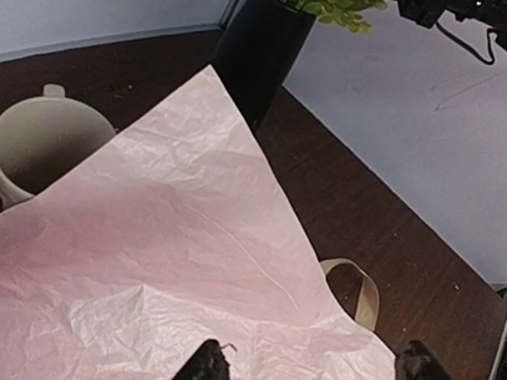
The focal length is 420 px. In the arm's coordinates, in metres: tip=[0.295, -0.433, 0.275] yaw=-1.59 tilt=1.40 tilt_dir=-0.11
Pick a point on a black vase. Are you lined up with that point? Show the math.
Black vase: pixel (257, 50)
Where the gripper would land, going straight down: below the image
Gap right in the image ≈ -0.017 m
Gap up in the image ≈ 0.349 m
Image right, in the arm's axes = (cos(yaw), sin(yaw)) = (cos(-1.59), sin(-1.59)) = (-0.019, -1.000)
Image up, in the arm's axes = (-sin(yaw), cos(yaw)) = (1.000, -0.019)
Move = gap right * image right + gap up * image up = -0.017 * (-0.019, -1.000) + 0.349 * (1.000, -0.019) = (0.349, 0.010) m
New position = tip + move = (0.295, -0.433) + (0.349, 0.010) = (0.644, -0.423) m
Distance to move = sqrt(0.349^2 + 0.010^2) = 0.349 m
Lined up (within 0.02 m)? 0.349 >= 0.02, so no
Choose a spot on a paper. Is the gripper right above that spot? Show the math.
Paper: pixel (82, 293)
Where the gripper would land, going straight down: below the image
Gap right in the image ≈ -0.081 m
Gap up in the image ≈ 0.113 m
Image right, in the arm's axes = (cos(yaw), sin(yaw)) = (cos(-1.59), sin(-1.59)) = (-0.019, -1.000)
Image up, in the arm's axes = (-sin(yaw), cos(yaw)) = (1.000, -0.019)
Move = gap right * image right + gap up * image up = -0.081 * (-0.019, -1.000) + 0.113 * (1.000, -0.019) = (0.115, 0.079) m
New position = tip + move = (0.295, -0.433) + (0.115, 0.079) = (0.410, -0.354) m
Distance to move = sqrt(0.115^2 + 0.079^2) = 0.140 m
Lined up (within 0.02 m)? 0.140 >= 0.02, so no
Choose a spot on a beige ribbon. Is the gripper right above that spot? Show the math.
Beige ribbon: pixel (368, 305)
Where the gripper would land, going straight down: below the image
Gap right in the image ≈ 0.209 m
Gap up in the image ≈ 0.215 m
Image right, in the arm's axes = (cos(yaw), sin(yaw)) = (cos(-1.59), sin(-1.59)) = (-0.019, -1.000)
Image up, in the arm's axes = (-sin(yaw), cos(yaw)) = (1.000, -0.019)
Move = gap right * image right + gap up * image up = 0.209 * (-0.019, -1.000) + 0.215 * (1.000, -0.019) = (0.211, -0.213) m
New position = tip + move = (0.295, -0.433) + (0.211, -0.213) = (0.506, -0.646) m
Distance to move = sqrt(0.211^2 + (-0.213)^2) = 0.300 m
Lined up (within 0.02 m)? 0.300 >= 0.02, so no
